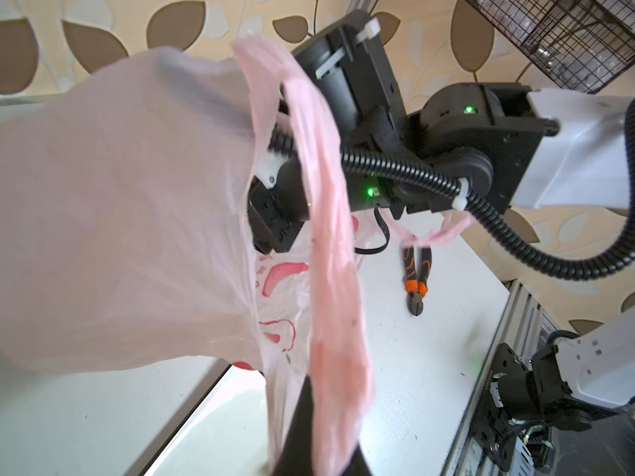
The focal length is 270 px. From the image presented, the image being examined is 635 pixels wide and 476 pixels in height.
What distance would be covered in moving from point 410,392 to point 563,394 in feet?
0.603

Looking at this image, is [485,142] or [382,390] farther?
[382,390]

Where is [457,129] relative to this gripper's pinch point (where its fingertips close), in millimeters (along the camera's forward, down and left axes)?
(51, -107, -76)

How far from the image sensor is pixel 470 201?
14.0 centimetres

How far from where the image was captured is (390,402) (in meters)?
0.368

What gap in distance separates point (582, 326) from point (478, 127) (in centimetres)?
74.0

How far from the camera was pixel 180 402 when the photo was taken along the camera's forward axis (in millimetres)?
278

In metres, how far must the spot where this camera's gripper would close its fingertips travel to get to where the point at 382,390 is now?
0.328

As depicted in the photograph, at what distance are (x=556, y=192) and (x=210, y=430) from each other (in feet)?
1.131

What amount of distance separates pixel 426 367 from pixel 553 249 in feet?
1.398

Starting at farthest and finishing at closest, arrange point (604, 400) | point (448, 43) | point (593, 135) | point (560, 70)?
point (448, 43)
point (560, 70)
point (604, 400)
point (593, 135)

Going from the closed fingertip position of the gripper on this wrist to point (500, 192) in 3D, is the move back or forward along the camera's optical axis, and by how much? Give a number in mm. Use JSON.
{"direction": "forward", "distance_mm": 66}

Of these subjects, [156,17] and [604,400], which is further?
[156,17]

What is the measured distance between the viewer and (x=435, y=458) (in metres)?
0.355

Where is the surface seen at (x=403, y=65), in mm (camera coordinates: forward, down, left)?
(648, -399, -214)

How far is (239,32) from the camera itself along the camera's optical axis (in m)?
0.518

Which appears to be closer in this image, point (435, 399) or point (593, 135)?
point (593, 135)

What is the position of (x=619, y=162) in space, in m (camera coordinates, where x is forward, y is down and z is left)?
(0.141, -0.039, -0.167)

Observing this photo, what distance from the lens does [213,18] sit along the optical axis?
1.543ft

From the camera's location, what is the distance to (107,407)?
255 mm

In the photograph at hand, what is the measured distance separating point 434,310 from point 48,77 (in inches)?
27.43

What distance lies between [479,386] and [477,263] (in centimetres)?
26.9

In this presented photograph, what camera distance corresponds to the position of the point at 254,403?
0.971ft

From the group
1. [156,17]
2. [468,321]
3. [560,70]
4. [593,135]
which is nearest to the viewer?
[593,135]

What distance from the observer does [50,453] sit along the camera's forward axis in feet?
0.747

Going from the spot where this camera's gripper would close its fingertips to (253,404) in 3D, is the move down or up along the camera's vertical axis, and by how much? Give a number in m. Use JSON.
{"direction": "down", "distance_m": 0.121}

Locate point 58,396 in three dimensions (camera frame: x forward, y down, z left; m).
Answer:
(0.246, 0.134, 0.234)
